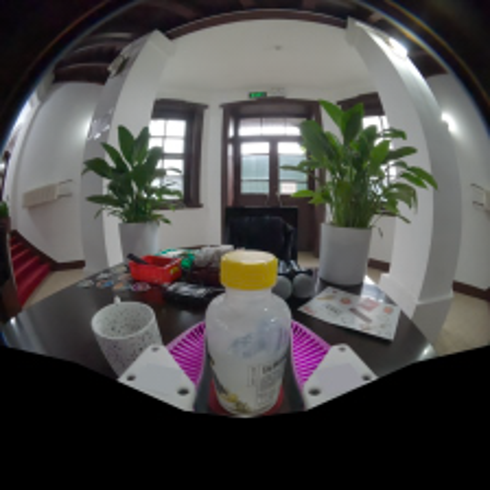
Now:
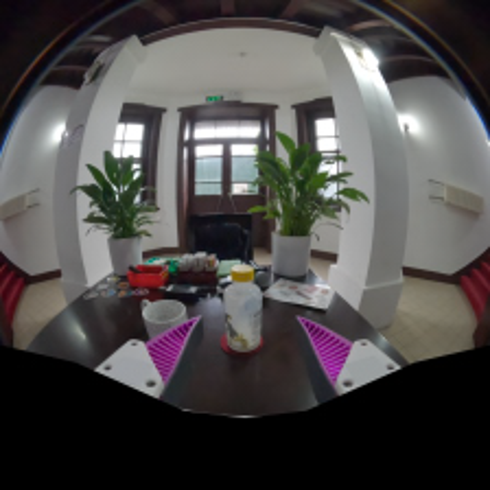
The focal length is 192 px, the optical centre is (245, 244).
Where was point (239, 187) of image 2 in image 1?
[287, 186]
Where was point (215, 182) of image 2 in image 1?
[262, 180]
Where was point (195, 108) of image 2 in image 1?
[238, 104]
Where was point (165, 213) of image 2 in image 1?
[208, 210]
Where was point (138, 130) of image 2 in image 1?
[180, 126]
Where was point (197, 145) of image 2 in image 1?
[243, 142]
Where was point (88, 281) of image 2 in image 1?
hidden
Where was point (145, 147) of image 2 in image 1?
[187, 143]
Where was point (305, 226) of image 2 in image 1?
[363, 216]
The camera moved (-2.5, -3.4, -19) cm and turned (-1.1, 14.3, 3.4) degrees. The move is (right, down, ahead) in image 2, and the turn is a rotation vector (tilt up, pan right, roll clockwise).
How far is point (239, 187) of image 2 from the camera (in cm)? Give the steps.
In image 1: (287, 186)
Lens distortion: small
Without the rotation = (287, 186) rotated by (1.1, -14.3, -3.4) degrees = (235, 182)
Parallax in y = 182 − 187 = -5 px, too small to triangulate
Depth by eye ≈ 349.2 cm
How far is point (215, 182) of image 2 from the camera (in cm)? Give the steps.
In image 1: (262, 180)
Lens distortion: small
Without the rotation = (262, 180) rotated by (1.1, -14.3, -3.4) degrees = (210, 176)
Parallax in y = 176 − 182 = -6 px, too small to triangulate
Depth by eye ≈ 346.6 cm
